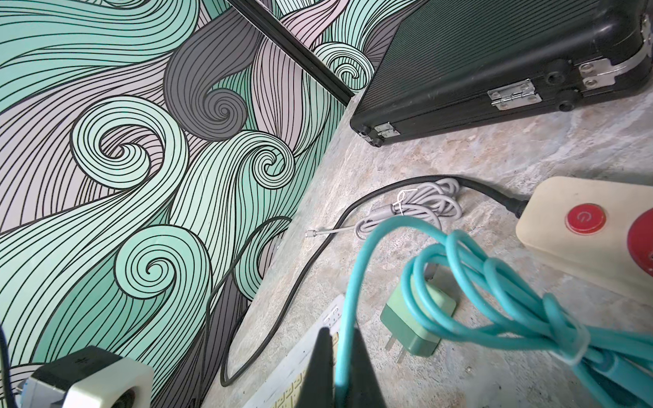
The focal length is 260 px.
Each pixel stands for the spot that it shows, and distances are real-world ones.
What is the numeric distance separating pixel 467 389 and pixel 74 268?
59.0 centimetres

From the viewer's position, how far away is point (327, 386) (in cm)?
7.1

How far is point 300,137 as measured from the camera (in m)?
0.654

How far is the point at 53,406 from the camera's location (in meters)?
0.131

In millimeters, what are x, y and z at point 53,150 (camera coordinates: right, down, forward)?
(-448, -83, 443)

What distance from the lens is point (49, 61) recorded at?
0.439 meters

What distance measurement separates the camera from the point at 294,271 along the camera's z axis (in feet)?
1.483

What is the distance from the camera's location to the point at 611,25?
0.463 ft

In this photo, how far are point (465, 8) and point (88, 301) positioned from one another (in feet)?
2.270

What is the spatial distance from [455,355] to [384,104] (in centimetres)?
25.6

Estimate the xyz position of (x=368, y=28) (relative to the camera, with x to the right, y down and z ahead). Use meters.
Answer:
(0.085, -0.332, 0.513)

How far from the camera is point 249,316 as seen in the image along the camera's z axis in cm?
51.0

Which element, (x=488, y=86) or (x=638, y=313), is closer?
(x=638, y=313)

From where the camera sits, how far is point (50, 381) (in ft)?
0.437

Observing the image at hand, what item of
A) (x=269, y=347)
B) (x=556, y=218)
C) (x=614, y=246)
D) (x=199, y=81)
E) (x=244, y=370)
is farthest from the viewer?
(x=199, y=81)

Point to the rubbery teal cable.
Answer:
[480,287]

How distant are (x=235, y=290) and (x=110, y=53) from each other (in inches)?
18.95

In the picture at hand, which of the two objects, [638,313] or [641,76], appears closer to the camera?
[638,313]
